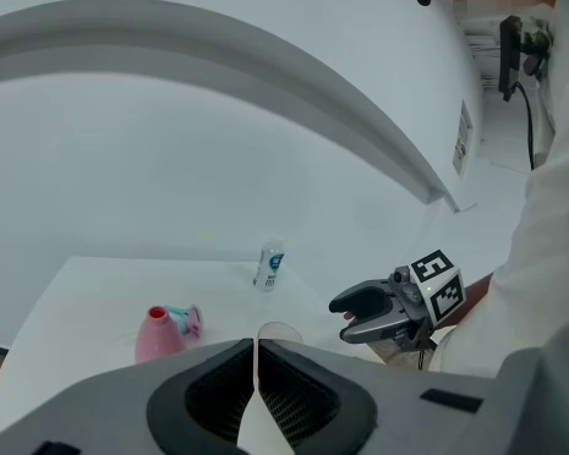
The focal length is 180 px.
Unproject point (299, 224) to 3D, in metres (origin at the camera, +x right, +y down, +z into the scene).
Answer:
(0.065, -0.014, 0.823)

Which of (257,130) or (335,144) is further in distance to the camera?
(335,144)

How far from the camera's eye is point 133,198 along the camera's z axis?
46.9 centimetres

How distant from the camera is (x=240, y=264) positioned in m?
0.665

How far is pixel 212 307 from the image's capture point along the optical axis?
1.341 ft

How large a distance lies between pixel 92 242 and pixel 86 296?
0.264 m

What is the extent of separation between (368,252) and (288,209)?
719 mm

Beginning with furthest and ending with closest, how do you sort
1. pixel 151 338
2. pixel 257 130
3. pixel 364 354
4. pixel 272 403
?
1. pixel 257 130
2. pixel 364 354
3. pixel 151 338
4. pixel 272 403

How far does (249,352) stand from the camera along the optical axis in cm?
8.3

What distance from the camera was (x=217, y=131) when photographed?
0.547 meters

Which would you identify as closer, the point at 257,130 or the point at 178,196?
the point at 178,196

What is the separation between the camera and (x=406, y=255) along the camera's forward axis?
1534 mm

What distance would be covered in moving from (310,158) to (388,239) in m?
0.883

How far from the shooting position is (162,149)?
1.564ft

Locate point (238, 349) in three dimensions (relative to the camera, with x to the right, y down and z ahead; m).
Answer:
(-0.023, 0.063, 0.080)

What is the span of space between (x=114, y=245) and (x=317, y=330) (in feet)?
2.300

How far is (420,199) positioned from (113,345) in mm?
1858

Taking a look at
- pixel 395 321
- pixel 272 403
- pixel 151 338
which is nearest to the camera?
pixel 272 403

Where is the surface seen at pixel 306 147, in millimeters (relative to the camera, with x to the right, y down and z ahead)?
(92, -321, 726)

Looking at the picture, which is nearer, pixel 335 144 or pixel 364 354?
pixel 364 354

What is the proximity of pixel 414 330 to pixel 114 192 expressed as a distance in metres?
0.792

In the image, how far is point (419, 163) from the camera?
3.395ft

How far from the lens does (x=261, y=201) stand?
2.295ft
